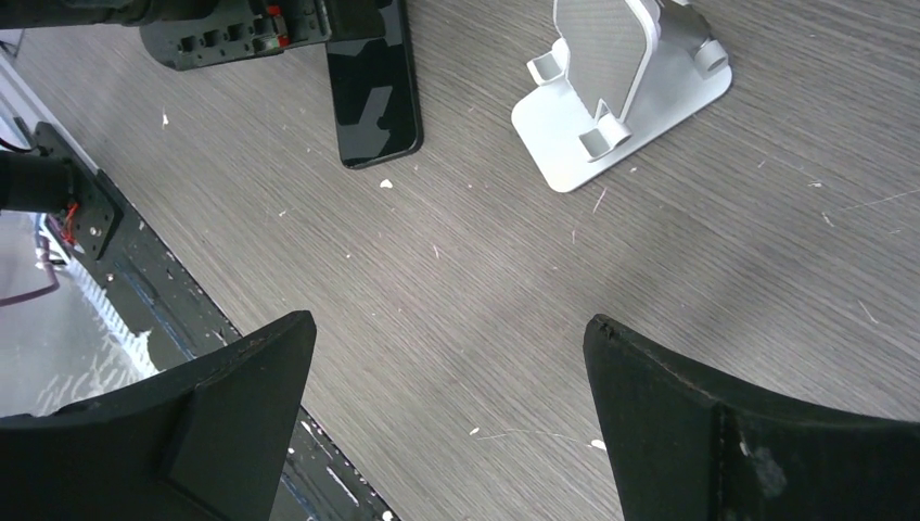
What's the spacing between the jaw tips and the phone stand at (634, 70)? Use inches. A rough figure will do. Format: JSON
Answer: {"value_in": 5}
